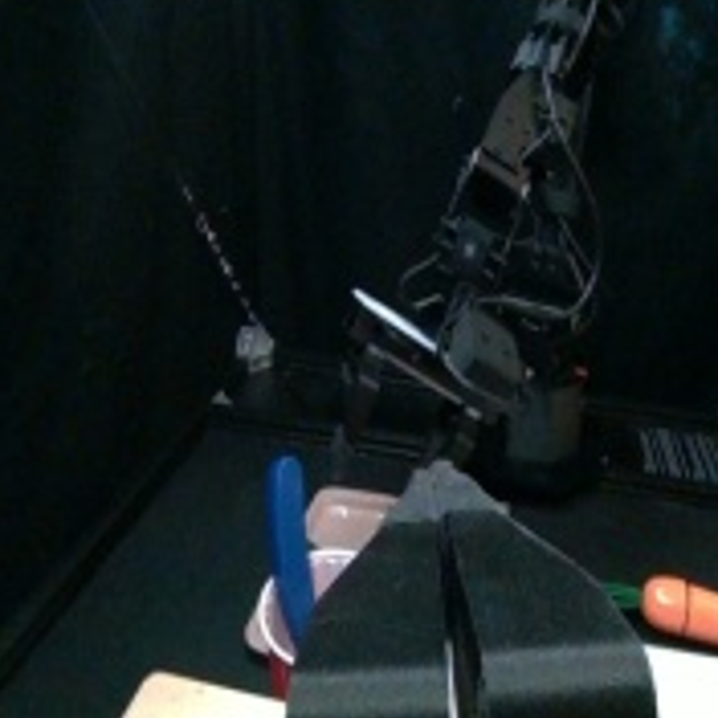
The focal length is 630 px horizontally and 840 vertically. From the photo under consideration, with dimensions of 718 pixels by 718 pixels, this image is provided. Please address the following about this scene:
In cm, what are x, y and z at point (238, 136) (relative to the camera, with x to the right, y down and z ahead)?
(-15.3, -21.3, 83.5)

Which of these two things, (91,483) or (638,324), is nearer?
(91,483)

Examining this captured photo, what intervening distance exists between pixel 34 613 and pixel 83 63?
346mm

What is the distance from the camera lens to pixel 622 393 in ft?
2.603

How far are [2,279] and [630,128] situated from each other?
25.72 inches

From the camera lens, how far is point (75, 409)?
1.864 ft

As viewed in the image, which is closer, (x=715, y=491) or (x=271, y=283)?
(x=715, y=491)

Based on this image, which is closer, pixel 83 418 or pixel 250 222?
pixel 83 418

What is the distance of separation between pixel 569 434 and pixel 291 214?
1.452 feet

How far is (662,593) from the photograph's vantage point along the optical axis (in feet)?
1.600

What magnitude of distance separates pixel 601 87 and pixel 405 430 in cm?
38.0

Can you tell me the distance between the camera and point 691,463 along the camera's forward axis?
686mm

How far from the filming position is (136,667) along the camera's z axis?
1.597 ft

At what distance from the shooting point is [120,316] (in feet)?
2.042

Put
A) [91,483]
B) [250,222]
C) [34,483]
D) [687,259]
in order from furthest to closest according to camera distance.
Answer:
[250,222], [687,259], [91,483], [34,483]

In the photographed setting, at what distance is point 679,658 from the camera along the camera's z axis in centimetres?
46.9

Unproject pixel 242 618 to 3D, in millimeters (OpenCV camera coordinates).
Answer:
(-97, 163, 525)

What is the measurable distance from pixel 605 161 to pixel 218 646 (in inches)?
23.25

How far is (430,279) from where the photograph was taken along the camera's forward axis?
0.853 m

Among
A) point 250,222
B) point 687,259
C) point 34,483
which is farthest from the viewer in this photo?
point 250,222

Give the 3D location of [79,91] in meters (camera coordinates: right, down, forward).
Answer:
(-0.236, -0.169, 0.560)

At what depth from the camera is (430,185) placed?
2.732 ft

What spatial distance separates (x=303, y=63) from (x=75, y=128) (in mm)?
360
